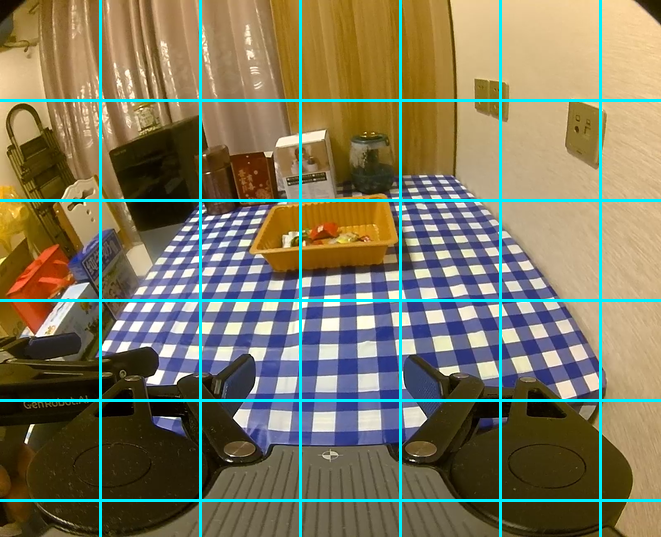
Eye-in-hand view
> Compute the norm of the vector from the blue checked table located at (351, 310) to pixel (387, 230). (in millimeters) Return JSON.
{"value_mm": 190}
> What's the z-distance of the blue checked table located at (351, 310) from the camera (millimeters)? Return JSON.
{"value_mm": 500}
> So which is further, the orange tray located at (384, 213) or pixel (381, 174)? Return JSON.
{"value": "pixel (381, 174)"}
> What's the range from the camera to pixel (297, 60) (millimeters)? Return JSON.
{"value_mm": 699}
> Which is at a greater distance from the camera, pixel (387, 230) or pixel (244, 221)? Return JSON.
{"value": "pixel (244, 221)"}
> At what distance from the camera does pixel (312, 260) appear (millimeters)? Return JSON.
{"value_mm": 582}
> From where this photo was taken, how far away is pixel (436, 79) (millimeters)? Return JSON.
{"value_mm": 724}
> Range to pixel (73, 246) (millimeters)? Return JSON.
{"value_mm": 1123}
